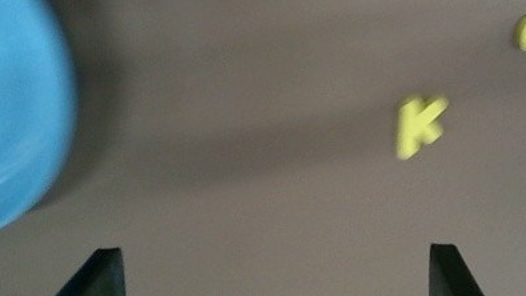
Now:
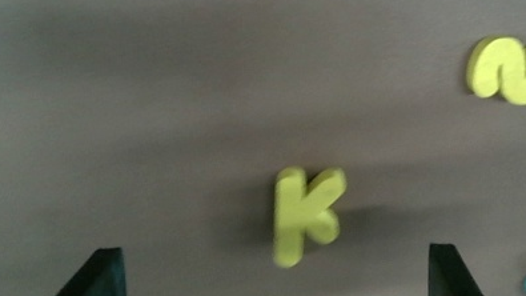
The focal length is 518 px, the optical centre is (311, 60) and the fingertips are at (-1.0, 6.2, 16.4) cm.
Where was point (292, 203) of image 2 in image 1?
[408, 120]
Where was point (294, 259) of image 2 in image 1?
[409, 154]
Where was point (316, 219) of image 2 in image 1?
[422, 130]
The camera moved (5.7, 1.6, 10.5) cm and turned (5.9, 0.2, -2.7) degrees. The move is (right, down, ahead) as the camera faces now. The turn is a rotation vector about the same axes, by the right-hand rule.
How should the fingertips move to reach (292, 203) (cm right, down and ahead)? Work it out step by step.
Same point in image 1: (408, 120)
Lens distortion: small
With the camera's turn undone = (408, 120) rotated by (-5.9, -0.2, 2.7) degrees = (404, 179)
Shift in x = 404 - 292 = 112 px
Pixels from centre = 404 - 311 = 93 px
Depth = (focal length * move right - pixels from centre * move ahead) / shift = (518 * 5.7 - 93 * 10.5) / 112 = (2952.6 - 976.5) / 112 = 1976.1 / 112 = 17.6 cm
Right of the camera = (x - centre x) * depth / focal length = (292 - 311) * 17.6 / 518 = -0.6 cm
Down from the camera = (y - centre y) * depth / focal length = (203 - 60) * 17.6 / 518 = 4.9 cm
Offset = (right, down, depth) - fingertips = (-0.6, 4.9, 17.6) - (-1.0, 6.2, 16.4) = (0.4, -1.3, 1.2) cm
Would closing now pinch that exact spot? maybe
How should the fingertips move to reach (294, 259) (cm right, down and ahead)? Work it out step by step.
Same point in image 1: (409, 154)
Lens distortion: small
With the camera's turn undone = (409, 154) rotated by (-5.9, -0.2, 2.7) degrees = (404, 215)
Shift in x = 404 - 294 = 110 px
Pixels from centre = 404 - 311 = 93 px
Depth = (focal length * move right - pixels from centre * move ahead) / shift = (518 * 5.7 - 93 * 10.5) / 110 = (2952.6 - 976.5) / 110 = 1976.1 / 110 = 18.0 cm
Right of the camera = (x - centre x) * depth / focal length = (294 - 311) * 18.0 / 518 = -0.6 cm
Down from the camera = (y - centre y) * depth / focal length = (259 - 60) * 18.0 / 518 = 6.9 cm
Offset = (right, down, depth) - fingertips = (-0.6, 6.9, 18.0) - (-1.0, 6.2, 16.4) = (0.4, 0.7, 1.6) cm
Would closing now pinch that exact spot? maybe
